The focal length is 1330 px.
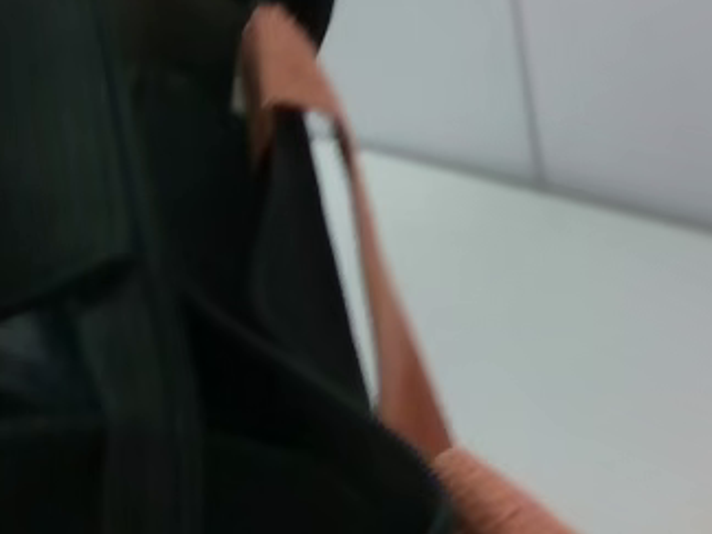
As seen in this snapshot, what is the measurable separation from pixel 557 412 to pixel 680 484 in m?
0.073

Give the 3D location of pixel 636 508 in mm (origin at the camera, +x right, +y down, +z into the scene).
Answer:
(105, 90, 505)

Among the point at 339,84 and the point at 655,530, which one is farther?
the point at 339,84

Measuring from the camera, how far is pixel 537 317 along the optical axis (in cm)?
65.0

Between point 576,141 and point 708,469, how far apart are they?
286 millimetres

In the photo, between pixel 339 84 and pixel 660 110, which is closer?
pixel 660 110

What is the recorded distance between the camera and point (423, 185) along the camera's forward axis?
827 mm

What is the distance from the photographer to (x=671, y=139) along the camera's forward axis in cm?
71.2

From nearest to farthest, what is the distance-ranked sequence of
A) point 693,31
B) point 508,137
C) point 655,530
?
point 655,530 → point 693,31 → point 508,137

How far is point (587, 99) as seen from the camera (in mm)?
744

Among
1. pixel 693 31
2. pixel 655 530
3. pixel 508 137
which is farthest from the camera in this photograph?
pixel 508 137

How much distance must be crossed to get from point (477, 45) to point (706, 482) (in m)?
0.355

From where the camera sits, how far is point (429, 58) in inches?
32.56

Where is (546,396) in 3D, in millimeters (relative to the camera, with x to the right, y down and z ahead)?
(83, 57, 586)

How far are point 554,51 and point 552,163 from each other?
71 millimetres

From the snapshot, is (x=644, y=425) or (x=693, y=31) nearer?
(x=644, y=425)

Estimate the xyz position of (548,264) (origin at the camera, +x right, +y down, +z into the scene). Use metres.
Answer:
(0.101, -0.001, 0.700)

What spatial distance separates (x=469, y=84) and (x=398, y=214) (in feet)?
0.303

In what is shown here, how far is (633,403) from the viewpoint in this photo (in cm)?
57.0

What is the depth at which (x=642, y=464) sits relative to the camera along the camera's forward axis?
530mm

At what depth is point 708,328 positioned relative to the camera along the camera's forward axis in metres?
0.613

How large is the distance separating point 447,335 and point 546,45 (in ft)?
0.644

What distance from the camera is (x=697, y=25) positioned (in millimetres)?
667
